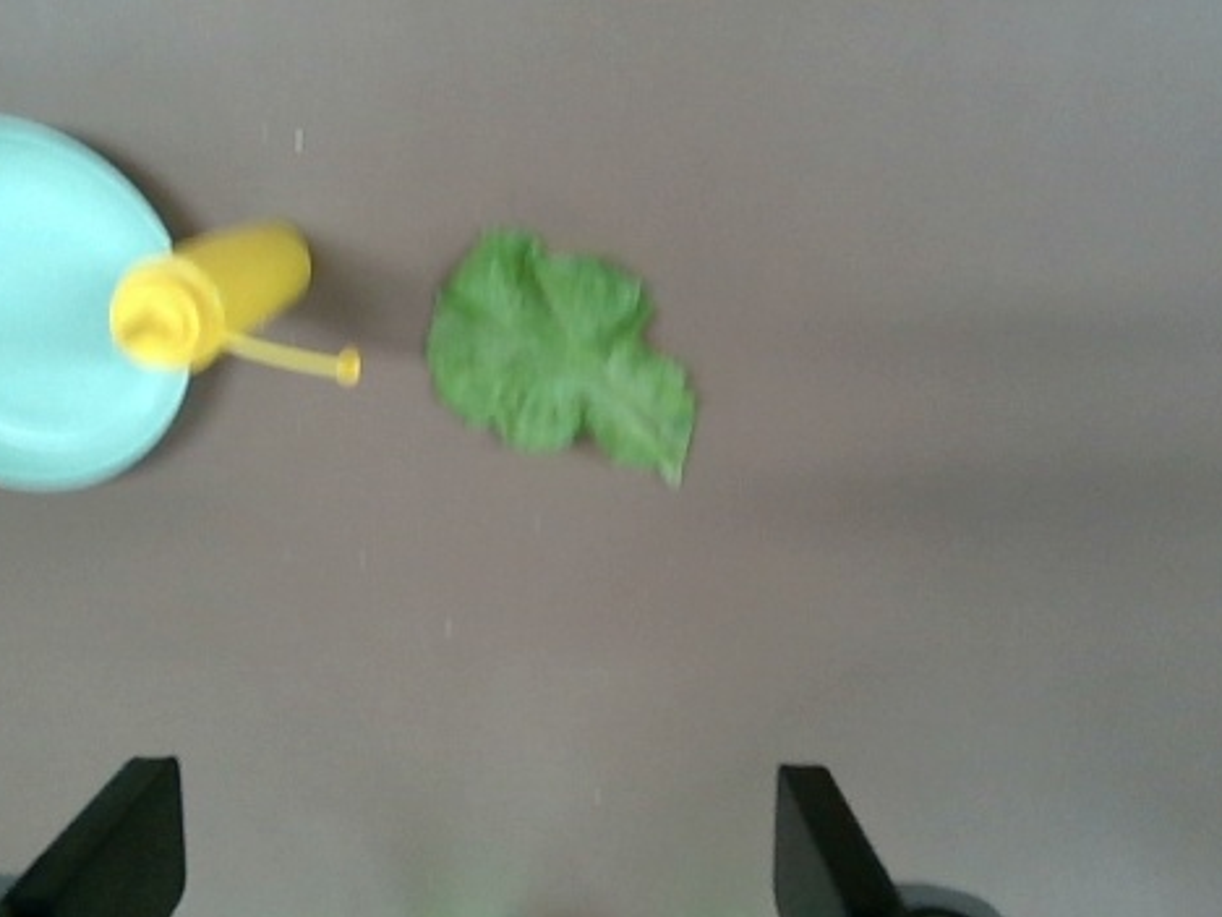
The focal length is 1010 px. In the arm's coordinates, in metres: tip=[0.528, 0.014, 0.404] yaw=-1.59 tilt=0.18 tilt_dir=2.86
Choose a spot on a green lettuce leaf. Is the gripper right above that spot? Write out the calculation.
Green lettuce leaf: pixel (554, 343)
Spot straight below the gripper: (560, 323)
Gap right in the image ≈ -0.003 m
Gap up in the image ≈ -0.011 m
Image right, in the arm's axes = (cos(yaw), sin(yaw)) = (cos(-1.59), sin(-1.59)) = (-0.019, -1.000)
Image up, in the arm's axes = (-sin(yaw), cos(yaw)) = (1.000, -0.019)
Move = gap right × image right + gap up × image up = -0.003 × (-0.019, -1.000) + (-0.011) × (1.000, -0.019) = (-0.011, 0.003) m
Goal = tip + move = (0.528, 0.014) + (-0.011, 0.003) = (0.517, 0.017) m
Length of the move = √((-0.011)² + 0.003²) = 0.011 m
Lined up (within 0.02 m)? 0.011 < 0.02, so yes
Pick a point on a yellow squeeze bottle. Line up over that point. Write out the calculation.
Yellow squeeze bottle: pixel (212, 293)
Spot straight below the gripper: (560, 323)
Gap right in the image ≈ -0.139 m
Gap up in the image ≈ 0.037 m
Image right, in the arm's axes = (cos(yaw), sin(yaw)) = (cos(-1.59), sin(-1.59)) = (-0.019, -1.000)
Image up, in the arm's axes = (-sin(yaw), cos(yaw)) = (1.000, -0.019)
Move = gap right × image right + gap up × image up = -0.139 × (-0.019, -1.000) + 0.037 × (1.000, -0.019) = (0.040, 0.138) m
Goal = tip + move = (0.528, 0.014) + (0.040, 0.138) = (0.568, 0.152) m
Length of the move = √(0.040² + 0.138²) = 0.144 m
Lined up before moving (within 0.02 m)? 0.144 ≥ 0.02, so no
